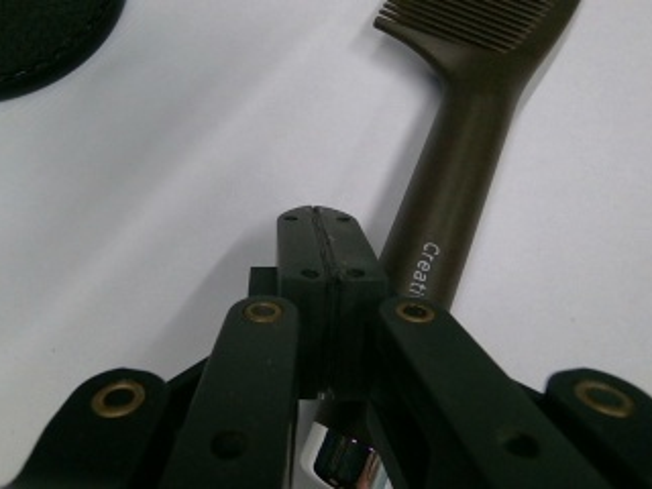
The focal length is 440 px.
i need the depth for the spot at pixel (x=400, y=33)
The spot at pixel (x=400, y=33) sits about 0.129 metres away.

What is the distance between the camera and the spot at pixel (x=137, y=164)?
About 0.115 metres.

Which is farther out, the spot at pixel (x=508, y=212) or the spot at pixel (x=437, y=290)?
My answer is the spot at pixel (x=508, y=212).

Measure how far the spot at pixel (x=508, y=212) and the spot at pixel (x=137, y=164) are from each other.
Around 0.103 metres.

The spot at pixel (x=133, y=353) is how far from the camera?
I'd say 0.102 metres.

depth of the spot at pixel (x=104, y=219)
Its depth is about 0.110 metres.

How distant is the spot at pixel (x=528, y=194) from the spot at pixel (x=437, y=290)?
0.052 metres

